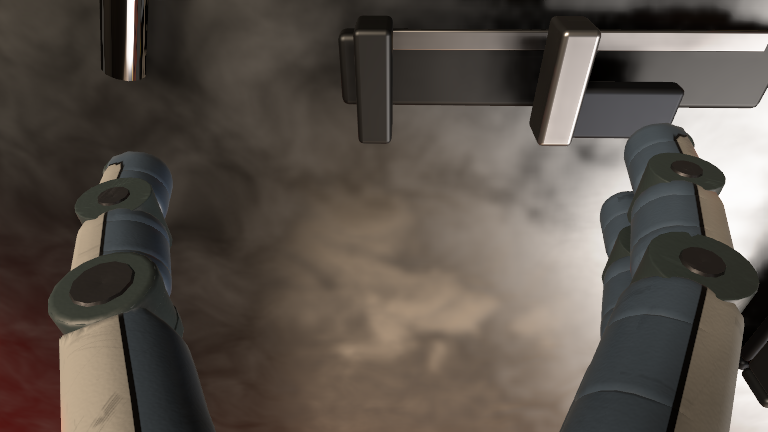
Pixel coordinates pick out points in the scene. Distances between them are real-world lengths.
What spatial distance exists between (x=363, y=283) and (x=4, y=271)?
11.78 inches

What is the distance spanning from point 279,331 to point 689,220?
38.4cm

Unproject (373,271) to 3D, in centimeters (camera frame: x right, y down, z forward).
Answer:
(-0.8, 4.4, 36.2)

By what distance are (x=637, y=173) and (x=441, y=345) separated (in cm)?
34.5

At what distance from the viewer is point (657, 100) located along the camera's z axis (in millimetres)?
225

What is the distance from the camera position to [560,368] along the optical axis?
1.422 feet

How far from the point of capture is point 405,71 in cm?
24.6

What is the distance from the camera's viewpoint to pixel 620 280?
0.10m

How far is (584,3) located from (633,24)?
0.03 m

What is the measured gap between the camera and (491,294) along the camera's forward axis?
14.69 inches

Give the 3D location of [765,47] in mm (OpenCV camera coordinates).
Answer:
(189, -84, 227)

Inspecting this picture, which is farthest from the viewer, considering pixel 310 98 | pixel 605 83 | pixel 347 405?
pixel 347 405

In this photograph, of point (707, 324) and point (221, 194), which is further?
point (221, 194)

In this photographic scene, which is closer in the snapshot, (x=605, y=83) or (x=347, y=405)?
(x=605, y=83)

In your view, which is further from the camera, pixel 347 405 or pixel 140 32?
pixel 347 405

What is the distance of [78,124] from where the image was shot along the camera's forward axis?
11.43 inches

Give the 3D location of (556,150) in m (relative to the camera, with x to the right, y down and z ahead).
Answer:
(0.108, -0.041, 0.288)

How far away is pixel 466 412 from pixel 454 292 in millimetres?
192

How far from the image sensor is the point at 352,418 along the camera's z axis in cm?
50.9

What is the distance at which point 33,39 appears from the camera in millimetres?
257

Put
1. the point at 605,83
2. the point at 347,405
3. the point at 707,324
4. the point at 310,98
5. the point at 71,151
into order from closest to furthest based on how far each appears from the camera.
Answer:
the point at 707,324
the point at 605,83
the point at 310,98
the point at 71,151
the point at 347,405

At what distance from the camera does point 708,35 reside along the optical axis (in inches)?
8.85

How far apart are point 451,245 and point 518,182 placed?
7.0 centimetres
